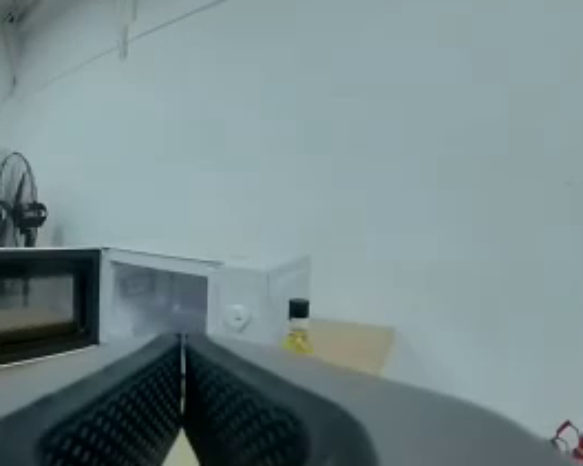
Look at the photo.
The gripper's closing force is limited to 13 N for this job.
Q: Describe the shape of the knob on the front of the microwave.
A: Round
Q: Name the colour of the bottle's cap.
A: The bottle's cap is black.
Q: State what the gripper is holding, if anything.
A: Nothing; it's empty.
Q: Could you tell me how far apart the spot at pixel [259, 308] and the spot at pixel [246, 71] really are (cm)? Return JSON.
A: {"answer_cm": 107.3}
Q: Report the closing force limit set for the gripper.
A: The gripper's closing force limit is 13 N.
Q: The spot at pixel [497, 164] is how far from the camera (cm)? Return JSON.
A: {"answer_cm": 97.7}
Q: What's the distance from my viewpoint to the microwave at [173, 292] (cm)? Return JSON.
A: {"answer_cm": 94.3}
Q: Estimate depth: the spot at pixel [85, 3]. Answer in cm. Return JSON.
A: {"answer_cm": 173.9}
